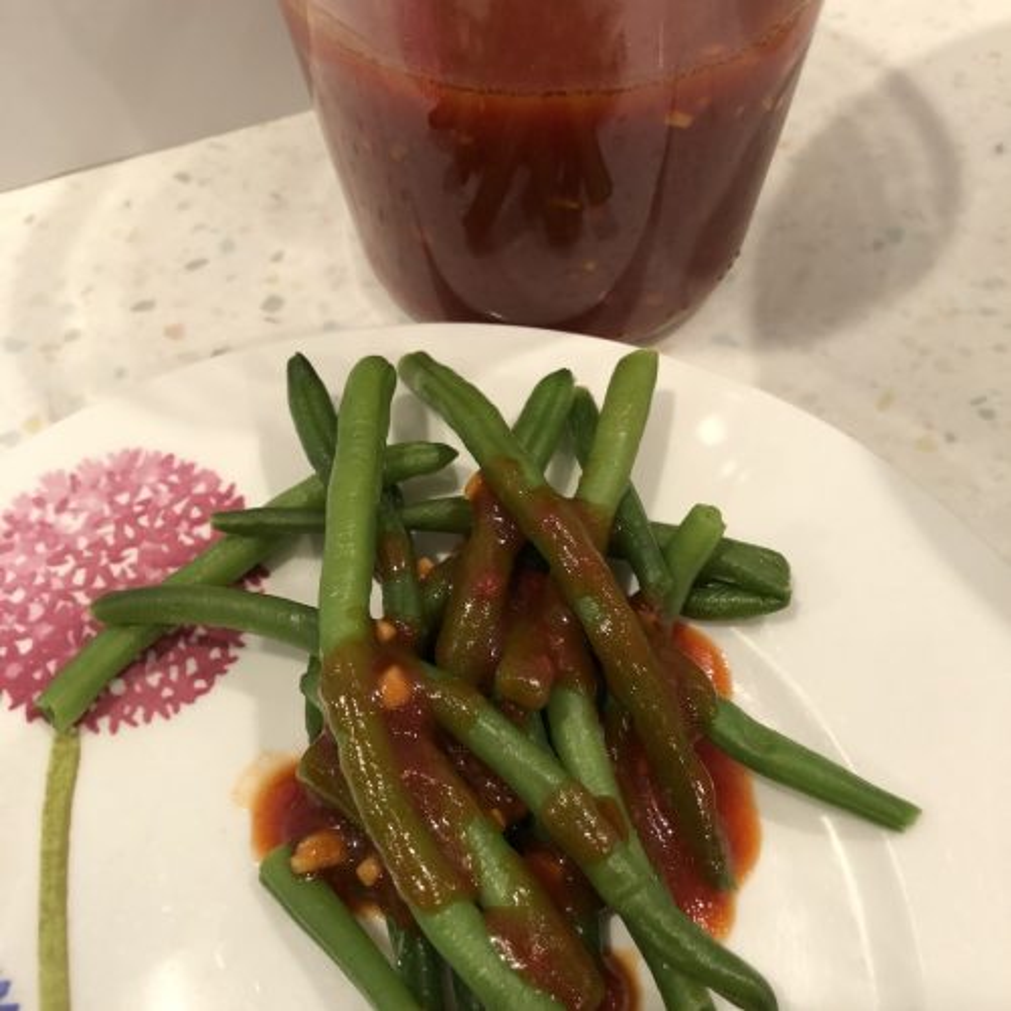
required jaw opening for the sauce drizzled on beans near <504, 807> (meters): 0.080
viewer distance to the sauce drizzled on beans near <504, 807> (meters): 0.296
